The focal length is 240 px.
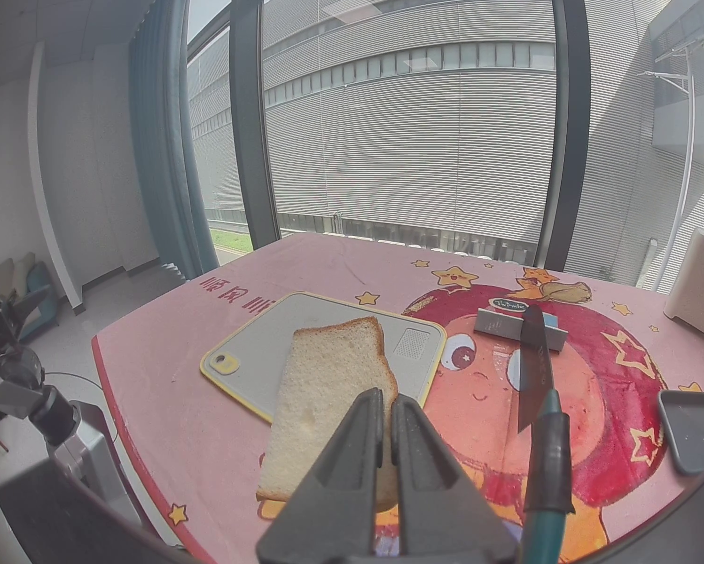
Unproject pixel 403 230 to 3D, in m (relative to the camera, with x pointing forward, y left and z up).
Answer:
(1.004, -0.214, 0.216)

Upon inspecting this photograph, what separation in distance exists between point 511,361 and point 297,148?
1257 millimetres

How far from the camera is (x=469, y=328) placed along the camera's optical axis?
0.295 meters

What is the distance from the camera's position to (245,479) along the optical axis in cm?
16.3

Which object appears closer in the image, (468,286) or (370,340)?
(370,340)

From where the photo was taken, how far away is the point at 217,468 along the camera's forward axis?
17.0 cm

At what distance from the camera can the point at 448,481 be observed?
0.048 meters

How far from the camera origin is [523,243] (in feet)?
2.417

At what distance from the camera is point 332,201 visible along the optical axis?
45.29 inches

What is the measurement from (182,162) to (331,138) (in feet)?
3.661

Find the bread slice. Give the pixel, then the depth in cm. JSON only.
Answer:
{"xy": [328, 390], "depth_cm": 9.8}

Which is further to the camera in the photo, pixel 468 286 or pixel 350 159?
pixel 350 159

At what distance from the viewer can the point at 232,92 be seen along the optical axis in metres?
1.006

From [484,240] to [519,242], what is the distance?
0.129m

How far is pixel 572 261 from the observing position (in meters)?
0.607

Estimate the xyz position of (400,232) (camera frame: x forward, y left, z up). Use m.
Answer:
(1.014, -0.203, 0.208)

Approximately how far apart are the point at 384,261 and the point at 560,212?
1.744 ft
